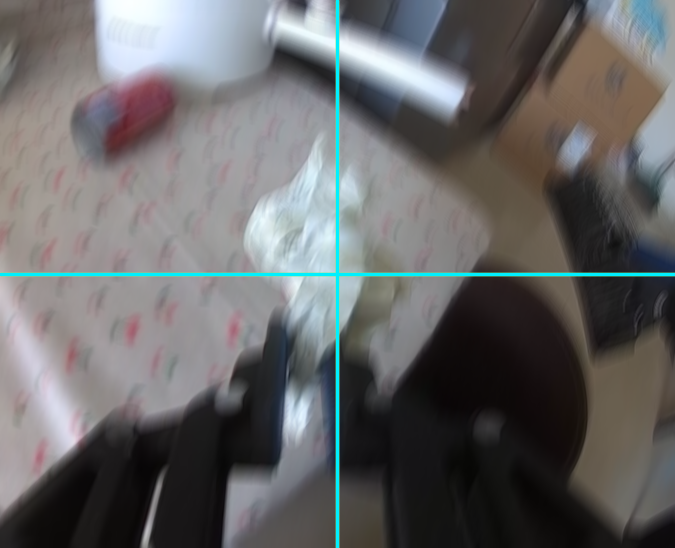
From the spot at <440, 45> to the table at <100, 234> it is 45.8 centimetres.
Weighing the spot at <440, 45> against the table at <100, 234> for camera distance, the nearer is the table at <100, 234>.
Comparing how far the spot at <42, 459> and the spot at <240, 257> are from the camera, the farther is the spot at <240, 257>.
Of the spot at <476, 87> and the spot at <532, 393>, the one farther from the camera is the spot at <476, 87>.
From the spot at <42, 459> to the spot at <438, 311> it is 28.1 centimetres.
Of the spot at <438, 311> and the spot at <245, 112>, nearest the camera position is the spot at <438, 311>.
